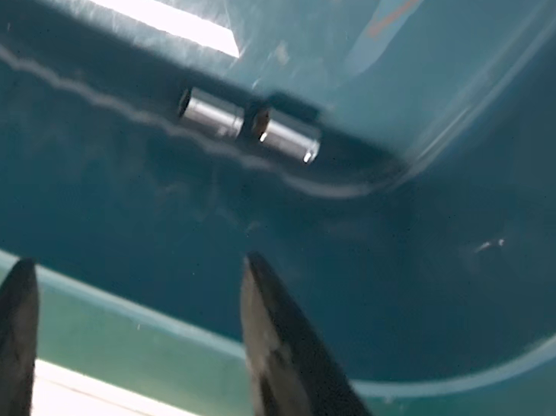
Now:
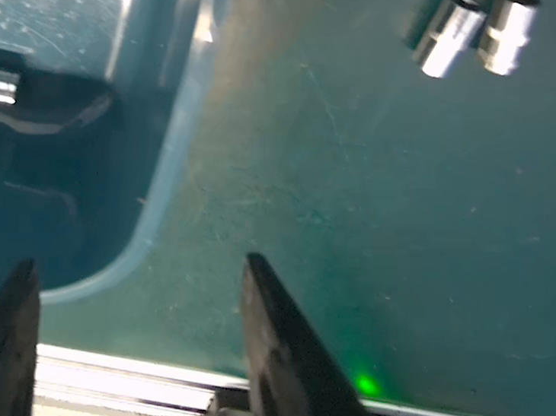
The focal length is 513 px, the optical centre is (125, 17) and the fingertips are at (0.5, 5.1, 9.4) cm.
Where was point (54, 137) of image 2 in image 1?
[323, 200]
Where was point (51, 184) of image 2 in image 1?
[296, 247]
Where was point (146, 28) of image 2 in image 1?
[502, 119]
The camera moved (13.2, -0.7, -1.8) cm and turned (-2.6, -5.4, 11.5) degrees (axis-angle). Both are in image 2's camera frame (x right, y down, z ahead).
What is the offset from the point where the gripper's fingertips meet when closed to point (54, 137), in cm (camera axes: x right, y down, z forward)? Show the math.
Match in image 1: (323, 200)
Lens distortion: small
Corrected for the turn = (323, 200) rotated by (2.6, 5.4, -11.5) degrees = (409, 133)
Disparity in x = 409 - 54 = 355 px
Pixels from centre = 409 - 125 = 284 px
Depth = (focal length × move right - pixels from centre × move ahead) / disparity = (513 × 13.2 - 284 × (-1.8)) / 355 = (6771.6 - (-511.2)) / 355 = 7282.8 / 355 = 20.5 cm
Right of the camera ≈ -2.8 cm
Down from the camera ≈ 4.5 cm
Offset = (right, down, depth) - fingertips = (-2.8, 4.5, 20.5) - (0.5, 5.1, 9.4) = (-3.3, -0.6, 11.1) cm
Is that point where the fingertips would close? no
